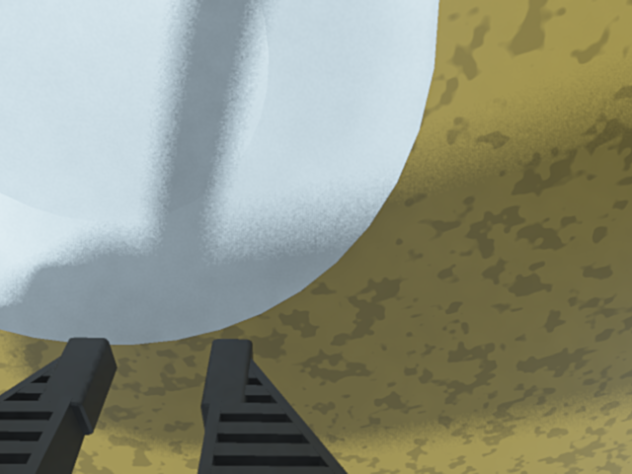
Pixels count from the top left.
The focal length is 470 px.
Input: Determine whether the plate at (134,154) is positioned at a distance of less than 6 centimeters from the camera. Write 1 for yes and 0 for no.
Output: 0
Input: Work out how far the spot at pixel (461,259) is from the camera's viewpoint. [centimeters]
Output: 15.6 centimeters
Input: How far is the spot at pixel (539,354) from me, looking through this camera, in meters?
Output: 0.187 meters
